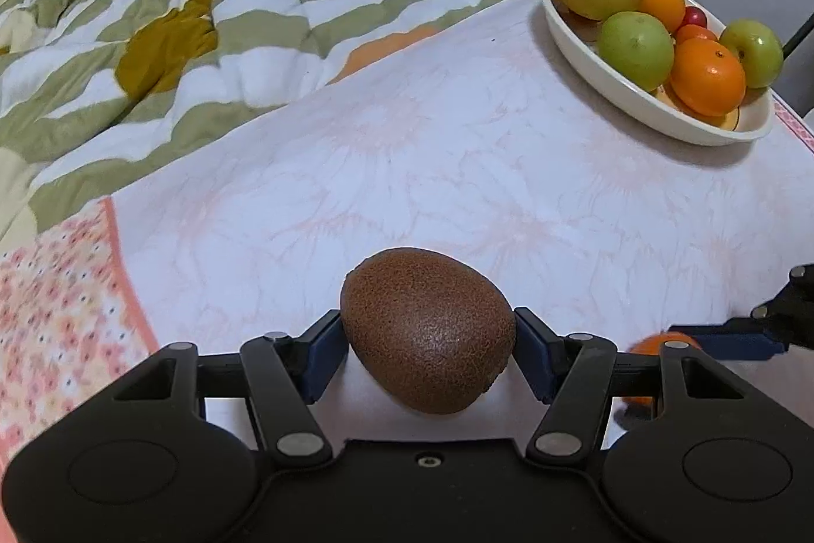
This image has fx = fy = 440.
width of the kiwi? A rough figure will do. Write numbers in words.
fifty-nine millimetres
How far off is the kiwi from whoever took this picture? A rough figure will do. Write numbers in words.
one hundred twenty-eight millimetres
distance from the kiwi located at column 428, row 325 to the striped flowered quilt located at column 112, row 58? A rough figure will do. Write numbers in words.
five hundred eighty-seven millimetres
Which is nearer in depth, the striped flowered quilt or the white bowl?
the white bowl
